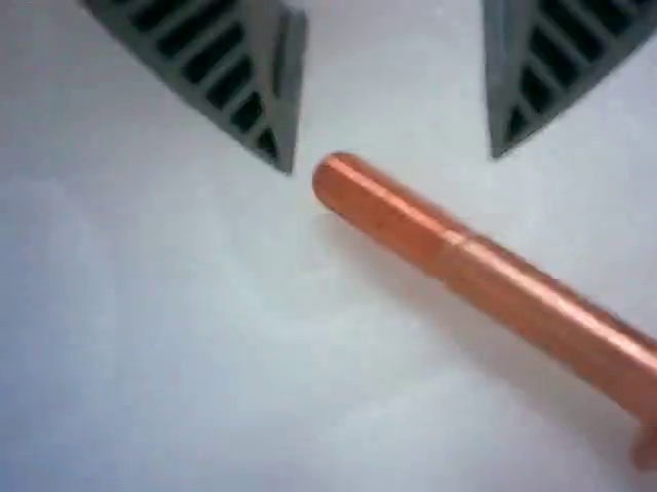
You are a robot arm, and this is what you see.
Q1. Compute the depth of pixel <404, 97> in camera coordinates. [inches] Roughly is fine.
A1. Close to 5 in.

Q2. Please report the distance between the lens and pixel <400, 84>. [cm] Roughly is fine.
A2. Pixel <400, 84> sits about 14 cm away.

